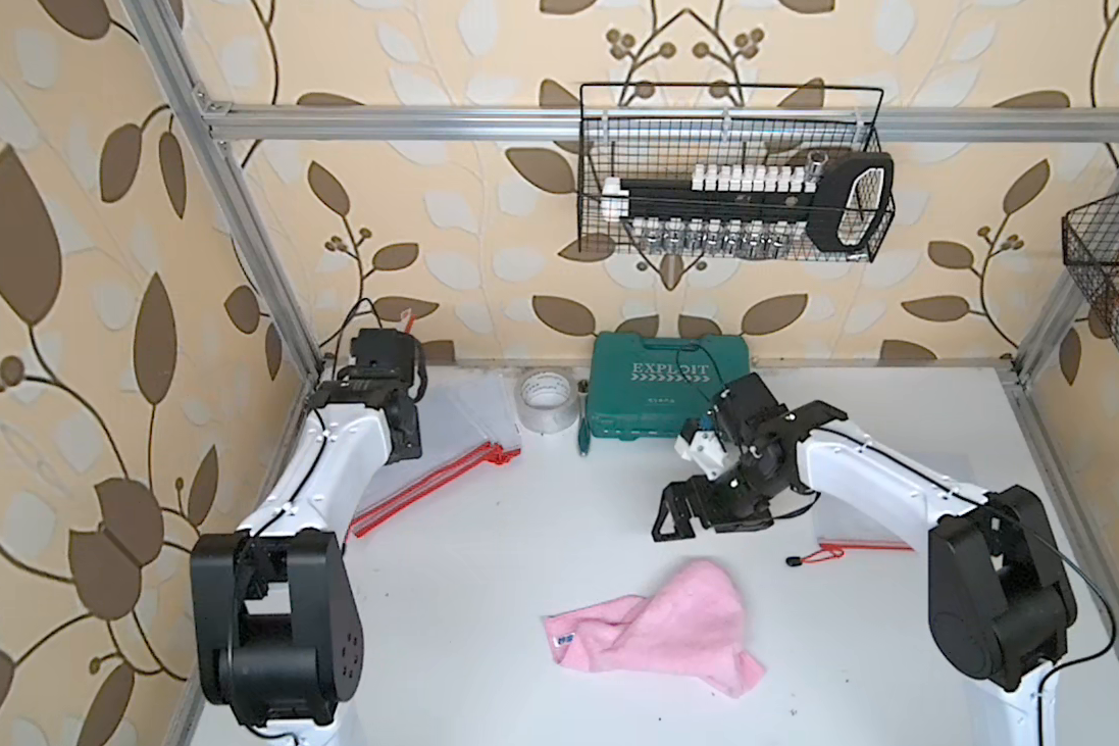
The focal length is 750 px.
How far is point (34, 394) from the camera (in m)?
0.701
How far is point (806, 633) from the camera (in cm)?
93.7
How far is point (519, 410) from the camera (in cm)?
113.8
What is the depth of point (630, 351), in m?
1.186
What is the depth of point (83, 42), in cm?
76.1
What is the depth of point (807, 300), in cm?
117.1
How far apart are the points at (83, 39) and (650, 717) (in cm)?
93.8
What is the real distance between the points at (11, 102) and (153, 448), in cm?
36.8
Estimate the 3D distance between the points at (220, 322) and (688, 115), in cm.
68.1
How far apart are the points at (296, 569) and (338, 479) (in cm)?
10.1
